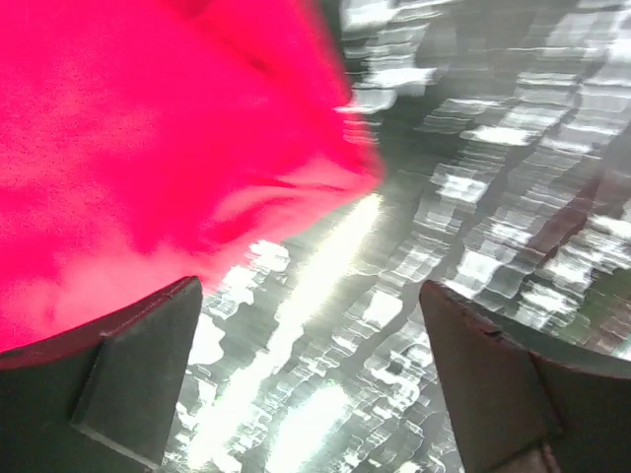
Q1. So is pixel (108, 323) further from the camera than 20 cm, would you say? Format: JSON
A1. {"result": false}

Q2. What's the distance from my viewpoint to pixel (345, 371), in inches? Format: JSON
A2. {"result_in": 12}

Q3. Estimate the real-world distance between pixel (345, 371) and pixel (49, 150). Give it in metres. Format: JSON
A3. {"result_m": 0.25}

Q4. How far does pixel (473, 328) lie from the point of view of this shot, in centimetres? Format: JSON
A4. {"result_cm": 10}

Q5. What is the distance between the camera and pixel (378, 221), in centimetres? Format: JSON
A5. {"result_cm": 24}

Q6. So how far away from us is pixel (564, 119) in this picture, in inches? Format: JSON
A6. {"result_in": 10}

